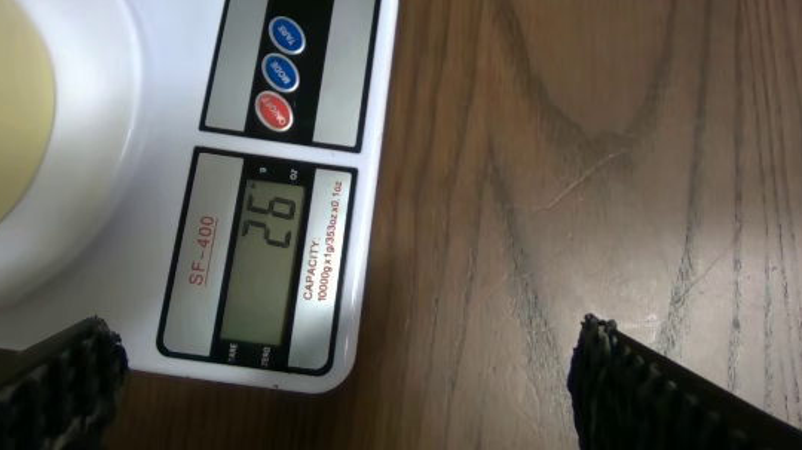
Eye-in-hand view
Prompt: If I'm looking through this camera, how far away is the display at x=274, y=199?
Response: 16.1 cm

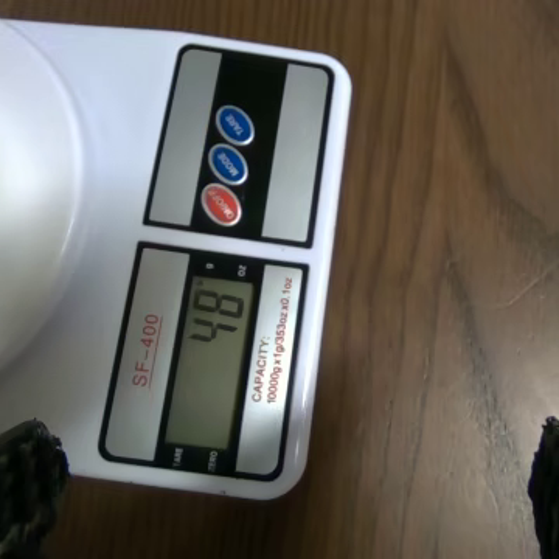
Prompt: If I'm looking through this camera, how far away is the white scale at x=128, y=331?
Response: 15.8 cm

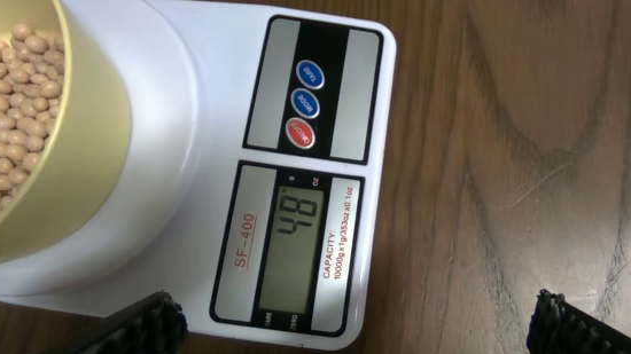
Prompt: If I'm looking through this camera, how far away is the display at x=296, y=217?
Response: 16.0 cm

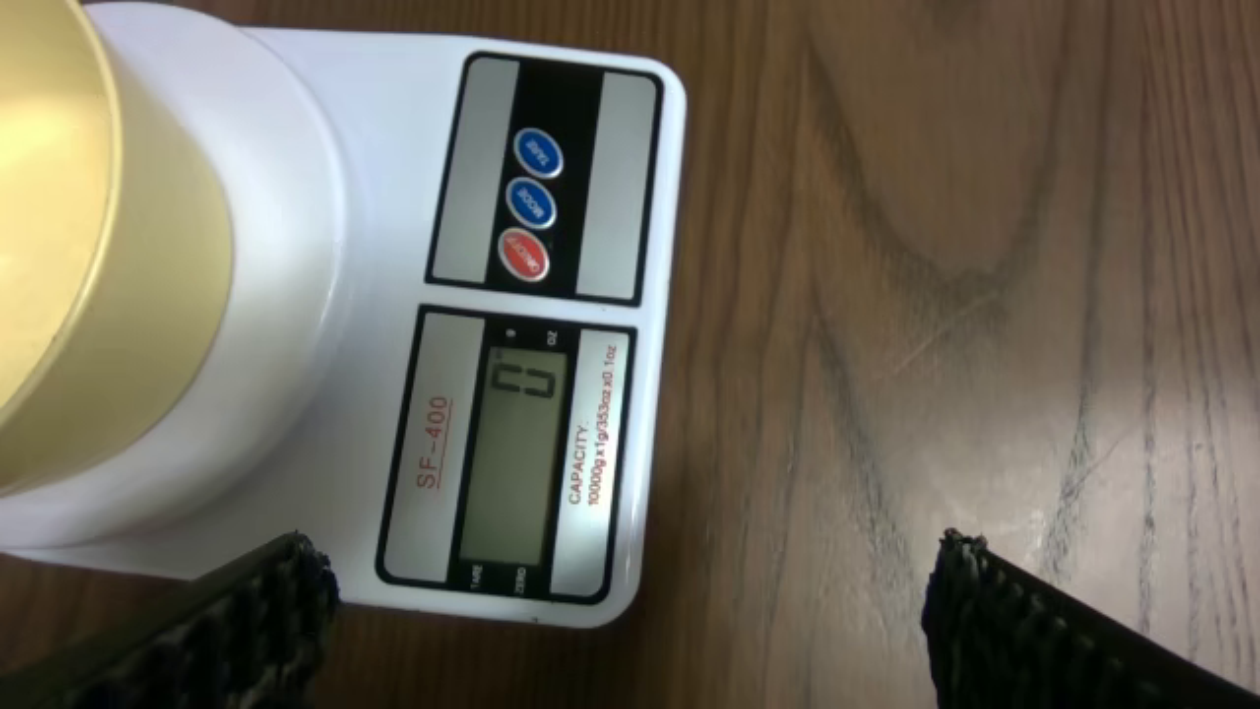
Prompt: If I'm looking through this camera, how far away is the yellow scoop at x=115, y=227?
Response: 10.5 cm

